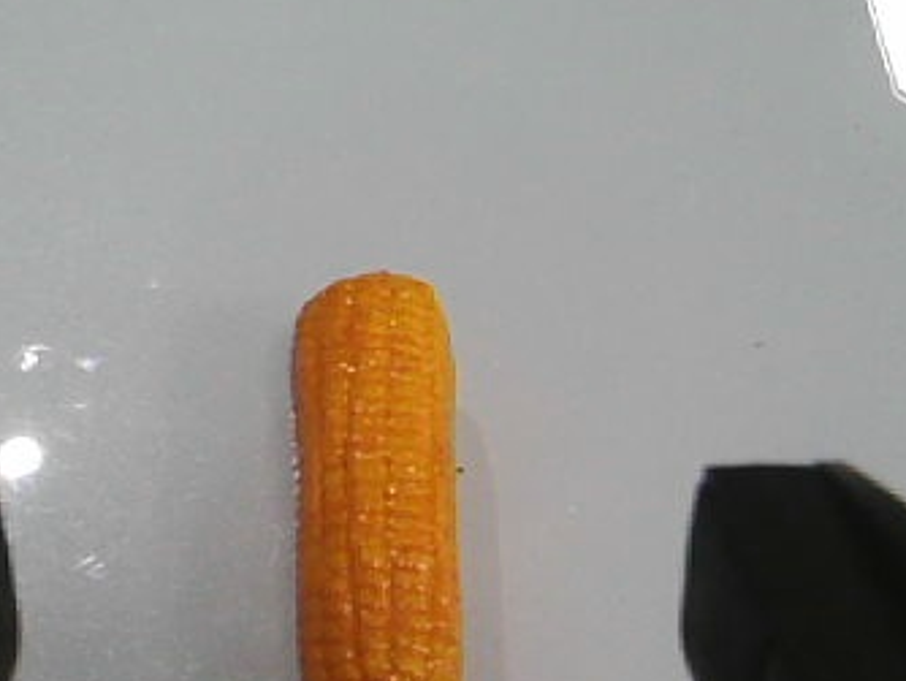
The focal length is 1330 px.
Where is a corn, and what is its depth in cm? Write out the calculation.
Location: (375, 538)
Edge pixels: (300, 546), (454, 543)
Size in pixels = √((454 - 300)² + (546 - 543)²) = 154 px
Actual size ≈ 3.7 cm
Depth = focal length · actual size / size in pixels = 1330 · 3.7 / 154 = 32.0 cm
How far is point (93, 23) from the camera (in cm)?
49.4
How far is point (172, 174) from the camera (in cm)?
44.5
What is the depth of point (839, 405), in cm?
38.4
